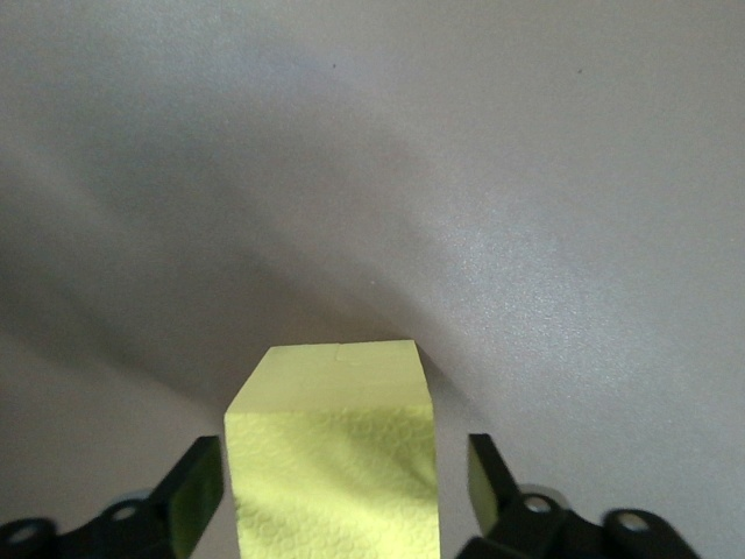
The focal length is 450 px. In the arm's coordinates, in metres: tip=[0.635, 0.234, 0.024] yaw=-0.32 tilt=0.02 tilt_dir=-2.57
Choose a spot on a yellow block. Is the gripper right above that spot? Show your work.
Yellow block: pixel (336, 454)
Going straight down, the gripper lands at: (345, 445)
Gap right in the image ≈ 0.000 m
Gap up in the image ≈ 0.018 m
Image right, in the arm's axes = (cos(yaw), sin(yaw)) = (cos(-0.32), sin(-0.32)) = (0.949, -0.315)
Image up, in the arm's axes = (-sin(yaw), cos(yaw)) = (0.315, 0.949)
Move = gap right × image right + gap up × image up = 0.000 × (0.949, -0.315) + 0.018 × (0.315, 0.949) = (0.006, 0.017) m
Target = tip + move = (0.635, 0.234) + (0.006, 0.017) = (0.641, 0.251) m
Distance to move = √(0.006² + 0.017²) = 0.018 m
Lined up (within 0.02 m)? 0.018 < 0.02, so yes
